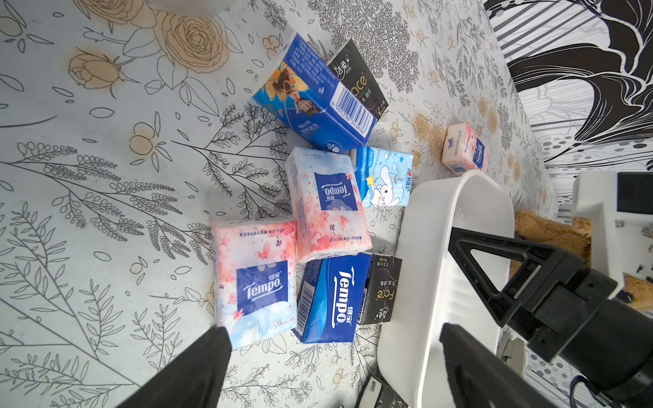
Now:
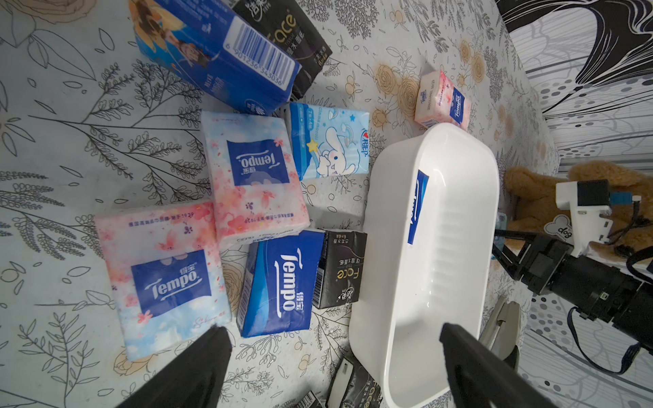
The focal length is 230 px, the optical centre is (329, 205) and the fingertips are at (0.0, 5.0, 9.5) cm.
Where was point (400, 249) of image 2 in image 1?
[437, 274]
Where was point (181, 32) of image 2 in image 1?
[304, 93]
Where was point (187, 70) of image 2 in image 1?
[290, 115]
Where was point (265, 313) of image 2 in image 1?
[323, 322]
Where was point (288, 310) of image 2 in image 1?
[340, 322]
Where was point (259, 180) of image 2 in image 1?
[337, 207]
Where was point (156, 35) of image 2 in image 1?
[282, 92]
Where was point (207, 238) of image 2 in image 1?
[290, 252]
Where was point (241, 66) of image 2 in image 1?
[339, 118]
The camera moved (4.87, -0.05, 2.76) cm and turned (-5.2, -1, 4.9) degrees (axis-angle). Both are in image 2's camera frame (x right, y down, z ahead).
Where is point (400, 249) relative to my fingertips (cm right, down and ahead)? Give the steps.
Match in image 1: (437, 274)
Lens distortion: small
With the camera's turn undone = (437, 274) rotated by (5.2, 1, -4.9) degrees = (444, 243)
Disparity in x = 444 - 400 = 44 px
Pixels from centre = 444 - 329 = 115 px
Depth = (focal length · move right - pixels from centre · move ahead) / disparity = (230 · 4.87 - 115 · 2.76) / 44 = (1120.1 - 317.4) / 44 = 802.7 / 44 = 18.2 cm
Right of the camera ≈ 5.6 cm
Down from the camera ≈ 3.2 cm
Offset = (right, down, depth) - fingertips = (5.6, 3.2, 18.2) - (0.0, 5.0, 9.5) = (5.6, -1.8, 8.7) cm
Between the fingers? no
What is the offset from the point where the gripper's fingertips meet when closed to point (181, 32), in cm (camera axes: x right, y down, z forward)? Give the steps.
Match in image 1: (304, 93)
Lens distortion: small
With the camera's turn undone = (304, 93) rotated by (5.2, 1, -4.9) degrees = (296, 69)
Disparity in x = 296 - 181 = 115 px
Pixels from centre = 296 - 329 = -33 px
Depth = (focal length · move right - pixels from centre · move ahead) / disparity = (230 · 4.87 - (-33) · 2.76) / 115 = (1120.1 - (-91.08)) / 115 = 1211.18 / 115 = 10.5 cm
Right of the camera ≈ -6.8 cm
Down from the camera ≈ -7.4 cm
Offset = (right, down, depth) - fingertips = (-6.8, -7.4, 10.5) - (0.0, 5.0, 9.5) = (-6.8, -12.4, 1.0) cm
Between the fingers? no
